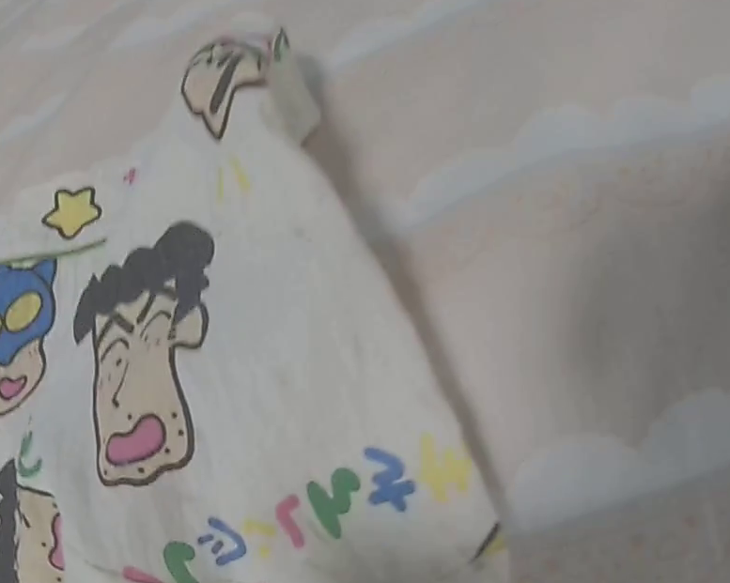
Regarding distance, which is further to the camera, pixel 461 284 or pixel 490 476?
pixel 461 284

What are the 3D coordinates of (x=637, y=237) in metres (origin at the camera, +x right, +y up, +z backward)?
(0.063, 0.014, -0.112)

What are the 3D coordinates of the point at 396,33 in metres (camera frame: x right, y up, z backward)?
(0.014, 0.087, -0.165)

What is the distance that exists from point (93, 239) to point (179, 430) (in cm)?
9.3

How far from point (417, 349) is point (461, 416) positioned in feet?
0.067

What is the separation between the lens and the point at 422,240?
0.124 meters

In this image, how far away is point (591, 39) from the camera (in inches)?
5.67

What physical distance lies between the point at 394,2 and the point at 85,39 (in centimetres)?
17.2

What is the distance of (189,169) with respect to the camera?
0.369 feet

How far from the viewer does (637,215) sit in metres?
0.115

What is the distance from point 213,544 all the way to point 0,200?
0.630 ft

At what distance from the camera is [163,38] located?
0.658ft

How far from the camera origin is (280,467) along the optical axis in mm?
85

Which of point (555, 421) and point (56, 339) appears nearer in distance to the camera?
point (555, 421)

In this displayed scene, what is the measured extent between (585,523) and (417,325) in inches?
2.13

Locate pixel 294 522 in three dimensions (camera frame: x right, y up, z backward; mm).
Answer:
(-12, -42, -83)

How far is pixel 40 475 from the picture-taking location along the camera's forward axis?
9.4cm

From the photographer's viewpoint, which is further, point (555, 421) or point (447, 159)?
point (447, 159)

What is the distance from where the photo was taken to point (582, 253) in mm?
113

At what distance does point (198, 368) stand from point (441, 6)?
14.9cm

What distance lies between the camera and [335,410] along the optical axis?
88mm

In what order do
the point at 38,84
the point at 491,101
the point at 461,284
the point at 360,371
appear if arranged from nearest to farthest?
the point at 360,371, the point at 461,284, the point at 491,101, the point at 38,84

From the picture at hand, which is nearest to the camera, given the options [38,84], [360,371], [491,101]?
[360,371]
